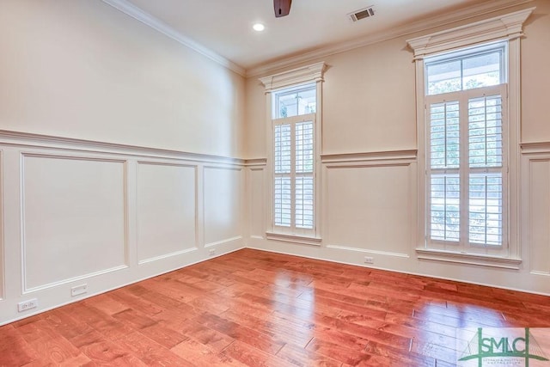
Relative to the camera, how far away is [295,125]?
4.11 meters

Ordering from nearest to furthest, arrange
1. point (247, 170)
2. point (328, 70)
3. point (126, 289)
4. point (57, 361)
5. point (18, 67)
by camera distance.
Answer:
point (57, 361)
point (18, 67)
point (126, 289)
point (328, 70)
point (247, 170)

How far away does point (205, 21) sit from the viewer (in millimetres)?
3180

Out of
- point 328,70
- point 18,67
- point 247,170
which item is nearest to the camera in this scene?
point 18,67

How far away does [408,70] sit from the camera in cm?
328

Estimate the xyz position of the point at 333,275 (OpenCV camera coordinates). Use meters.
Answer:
(0.71, 1.12, 3.23)

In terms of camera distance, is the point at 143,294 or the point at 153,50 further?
the point at 153,50

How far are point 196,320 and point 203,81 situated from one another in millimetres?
3132

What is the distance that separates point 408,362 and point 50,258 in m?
2.96

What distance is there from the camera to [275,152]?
4.32m

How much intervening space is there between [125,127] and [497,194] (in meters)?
4.06

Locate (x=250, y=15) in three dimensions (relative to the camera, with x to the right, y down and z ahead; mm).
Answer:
(-283, -1937, 3074)

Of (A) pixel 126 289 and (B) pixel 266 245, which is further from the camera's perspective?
(B) pixel 266 245

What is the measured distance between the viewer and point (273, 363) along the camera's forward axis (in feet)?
5.41

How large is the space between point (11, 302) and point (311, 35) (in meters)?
4.15

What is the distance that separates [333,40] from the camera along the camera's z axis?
3.64m

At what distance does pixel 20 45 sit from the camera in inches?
87.1

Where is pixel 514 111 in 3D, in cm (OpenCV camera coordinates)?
(247, -74, 274)

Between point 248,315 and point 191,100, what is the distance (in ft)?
9.30

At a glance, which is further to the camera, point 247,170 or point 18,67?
point 247,170

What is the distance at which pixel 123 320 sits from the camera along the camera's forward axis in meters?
2.17

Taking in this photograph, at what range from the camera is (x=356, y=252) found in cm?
362

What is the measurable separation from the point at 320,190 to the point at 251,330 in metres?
2.30
